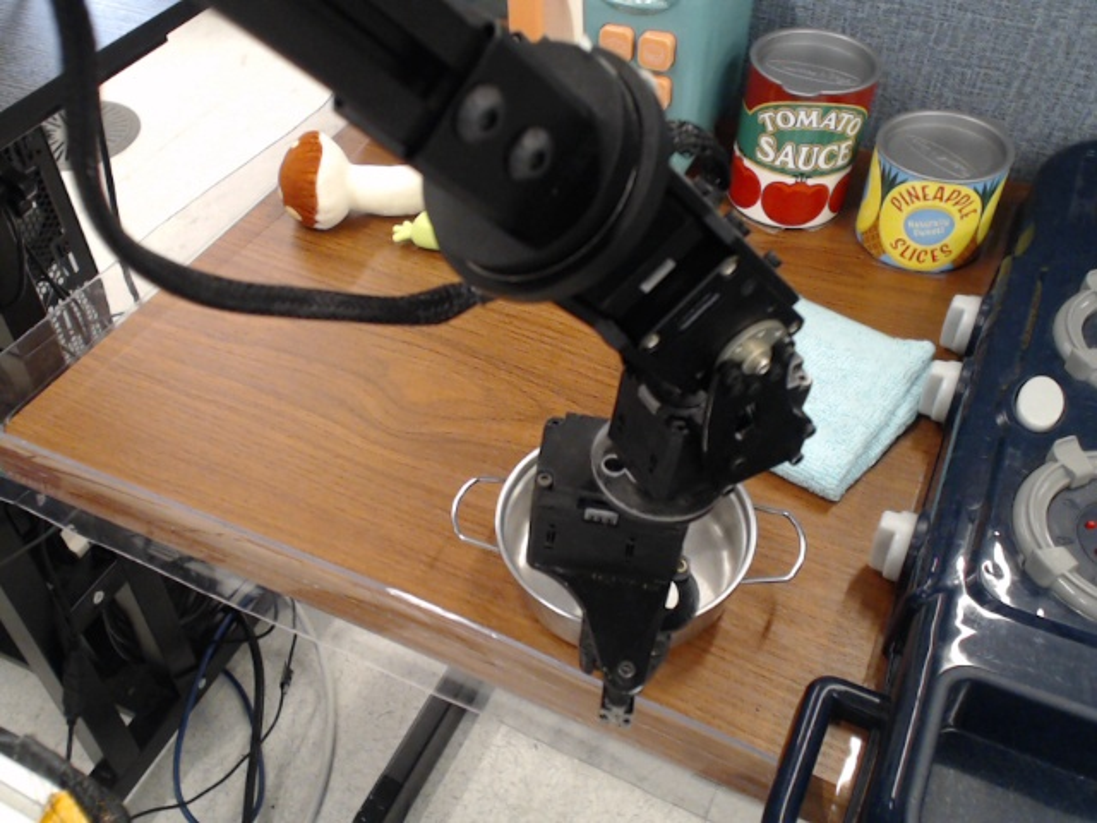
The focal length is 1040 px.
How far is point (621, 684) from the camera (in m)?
0.30
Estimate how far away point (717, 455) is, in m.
0.27
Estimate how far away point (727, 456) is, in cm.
27.2
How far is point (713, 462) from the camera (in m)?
0.27
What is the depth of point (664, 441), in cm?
27.4
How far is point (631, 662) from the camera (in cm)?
31.0
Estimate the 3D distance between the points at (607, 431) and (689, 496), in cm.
3.2
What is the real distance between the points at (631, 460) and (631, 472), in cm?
0.5
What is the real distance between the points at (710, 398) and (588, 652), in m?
0.13
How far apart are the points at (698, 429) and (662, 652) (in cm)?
9.8
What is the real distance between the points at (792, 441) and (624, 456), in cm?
4.7
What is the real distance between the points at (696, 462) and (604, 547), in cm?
5.0
